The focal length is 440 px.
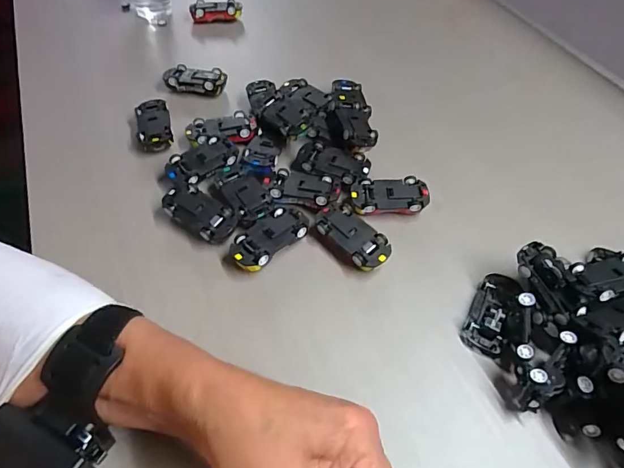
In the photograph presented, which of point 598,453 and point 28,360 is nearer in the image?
point 28,360

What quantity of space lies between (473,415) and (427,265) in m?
0.111

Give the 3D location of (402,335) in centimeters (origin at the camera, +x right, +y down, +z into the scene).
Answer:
(6.3, 7.0, 30.9)

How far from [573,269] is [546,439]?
0.380 feet

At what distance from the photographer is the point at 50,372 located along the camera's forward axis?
230 mm

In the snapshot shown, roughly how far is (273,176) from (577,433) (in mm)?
281

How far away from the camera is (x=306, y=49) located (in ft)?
2.789

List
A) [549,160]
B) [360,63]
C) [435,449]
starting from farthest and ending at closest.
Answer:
[360,63] → [549,160] → [435,449]

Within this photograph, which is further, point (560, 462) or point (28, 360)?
point (560, 462)

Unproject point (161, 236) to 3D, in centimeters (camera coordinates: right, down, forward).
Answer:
(-12.0, 0.2, 35.3)

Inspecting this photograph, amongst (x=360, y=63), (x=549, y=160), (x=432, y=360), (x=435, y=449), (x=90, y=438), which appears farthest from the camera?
(x=360, y=63)

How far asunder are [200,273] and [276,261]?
0.188 feet

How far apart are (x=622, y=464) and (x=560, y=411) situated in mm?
41

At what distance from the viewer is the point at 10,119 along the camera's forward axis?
142.4 centimetres

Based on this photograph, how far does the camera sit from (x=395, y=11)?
71.2 cm

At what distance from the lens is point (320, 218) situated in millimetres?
353

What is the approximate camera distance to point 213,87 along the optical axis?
44.9 centimetres

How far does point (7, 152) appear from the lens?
1.500 meters

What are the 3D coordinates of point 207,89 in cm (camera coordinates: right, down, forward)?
(-10.7, -14.8, 45.1)

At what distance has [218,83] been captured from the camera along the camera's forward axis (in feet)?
1.464

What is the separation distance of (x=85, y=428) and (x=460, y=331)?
9.49 inches

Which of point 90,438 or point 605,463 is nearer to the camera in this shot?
point 90,438

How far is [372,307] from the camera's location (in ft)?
1.048
